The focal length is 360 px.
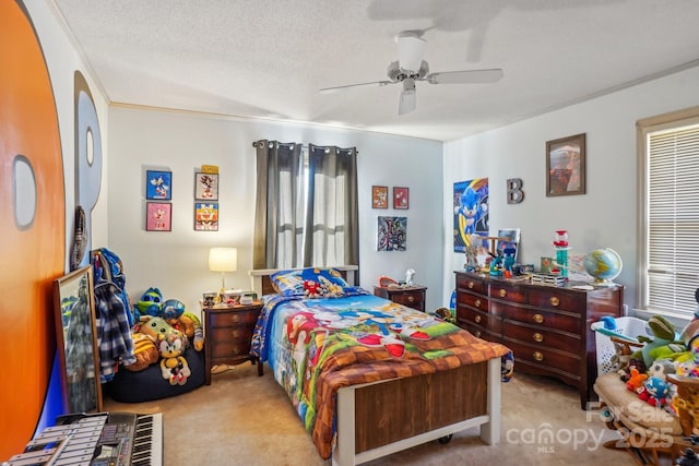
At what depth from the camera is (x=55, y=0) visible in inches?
75.2

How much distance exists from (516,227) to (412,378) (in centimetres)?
261

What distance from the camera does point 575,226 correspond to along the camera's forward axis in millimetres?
3430

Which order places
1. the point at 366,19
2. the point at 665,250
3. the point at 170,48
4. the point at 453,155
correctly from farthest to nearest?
the point at 453,155 → the point at 665,250 → the point at 170,48 → the point at 366,19

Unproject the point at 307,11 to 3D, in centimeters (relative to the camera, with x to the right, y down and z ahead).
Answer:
(-23, -122, 198)

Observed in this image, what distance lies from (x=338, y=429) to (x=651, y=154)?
3.16m

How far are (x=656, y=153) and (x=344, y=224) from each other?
2.98 metres

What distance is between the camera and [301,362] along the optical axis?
240cm

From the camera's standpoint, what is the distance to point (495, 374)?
2334 millimetres

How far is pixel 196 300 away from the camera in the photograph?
379 centimetres

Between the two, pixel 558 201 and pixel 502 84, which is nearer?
pixel 502 84

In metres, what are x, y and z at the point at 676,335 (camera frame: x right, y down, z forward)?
(2.14, 0.67, 2.36)

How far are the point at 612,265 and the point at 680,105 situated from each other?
4.24ft

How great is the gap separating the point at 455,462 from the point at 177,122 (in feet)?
12.5

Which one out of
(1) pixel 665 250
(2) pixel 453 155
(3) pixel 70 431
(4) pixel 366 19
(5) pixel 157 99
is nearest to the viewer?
(3) pixel 70 431

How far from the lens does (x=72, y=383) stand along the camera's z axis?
1.92 m

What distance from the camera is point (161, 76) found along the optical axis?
113 inches

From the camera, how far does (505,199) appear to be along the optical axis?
4160mm

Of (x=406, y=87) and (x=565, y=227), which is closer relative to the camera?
(x=406, y=87)

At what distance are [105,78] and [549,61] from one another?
3429mm

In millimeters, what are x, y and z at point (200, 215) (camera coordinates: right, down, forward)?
(-1566, -184, 3779)

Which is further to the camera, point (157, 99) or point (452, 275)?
point (452, 275)

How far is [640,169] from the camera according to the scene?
2.93 m
